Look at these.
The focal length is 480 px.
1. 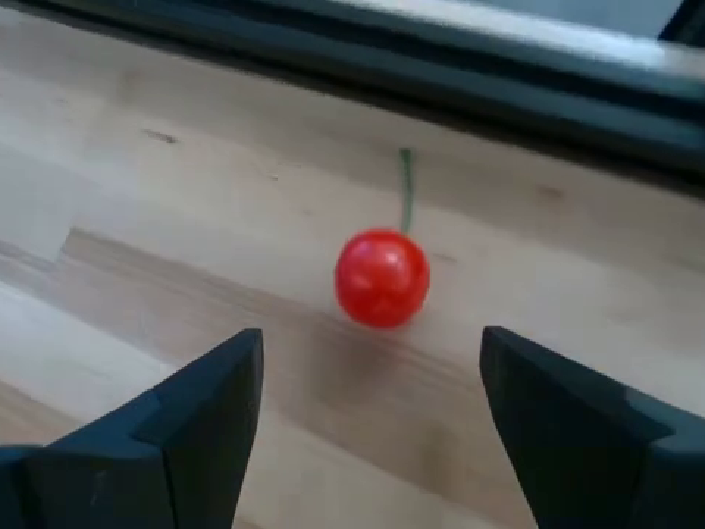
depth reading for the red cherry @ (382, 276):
12 cm
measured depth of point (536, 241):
13 cm
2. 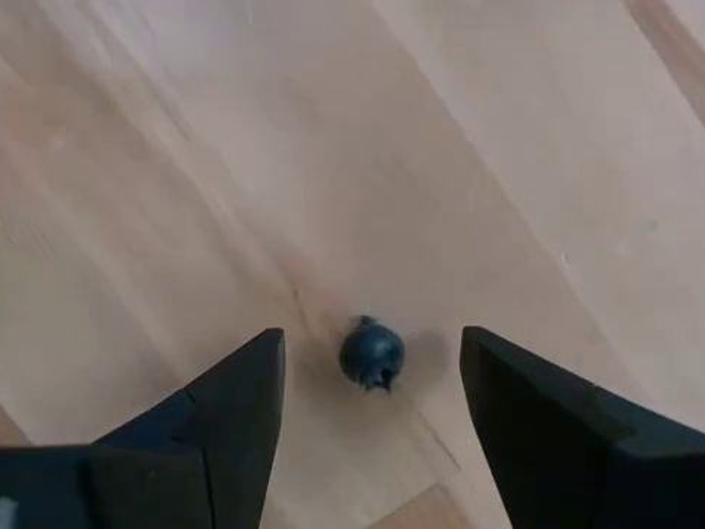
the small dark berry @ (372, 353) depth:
11 cm
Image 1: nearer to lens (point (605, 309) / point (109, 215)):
point (605, 309)
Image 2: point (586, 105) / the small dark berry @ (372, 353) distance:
7 cm
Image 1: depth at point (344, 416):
13 cm
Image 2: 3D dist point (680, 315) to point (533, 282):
3 cm
